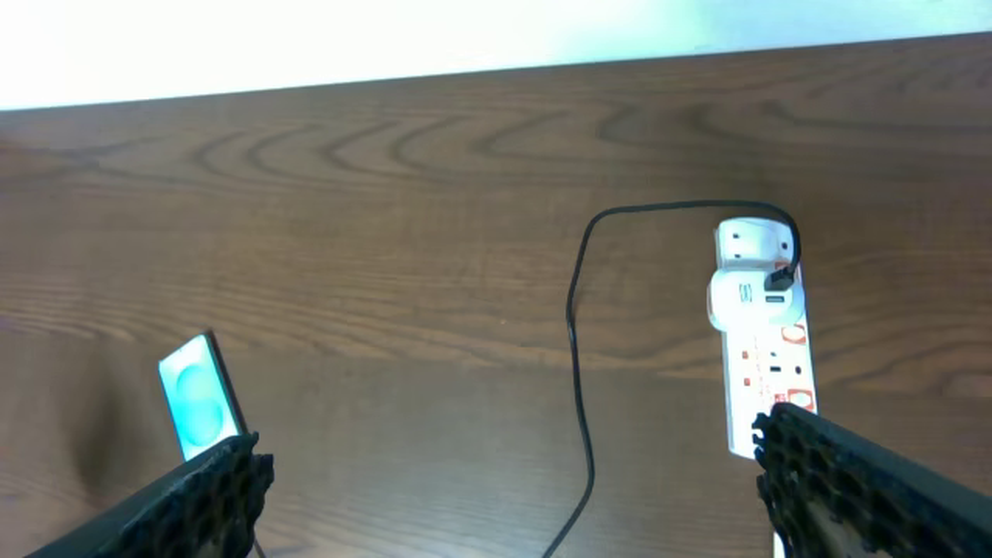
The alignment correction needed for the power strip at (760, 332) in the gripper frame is 22.3 centimetres to the right and 14.6 centimetres down.
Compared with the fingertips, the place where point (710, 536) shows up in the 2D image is lower.
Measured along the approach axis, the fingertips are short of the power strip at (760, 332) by 29.2 centimetres.
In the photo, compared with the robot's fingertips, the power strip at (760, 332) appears higher.
